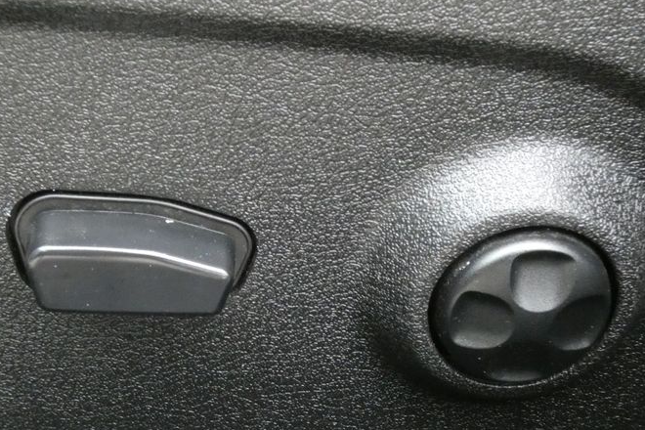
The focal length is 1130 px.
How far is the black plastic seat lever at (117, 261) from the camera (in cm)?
26.9
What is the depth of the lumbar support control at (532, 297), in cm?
26.2
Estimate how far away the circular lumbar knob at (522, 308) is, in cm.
26.2
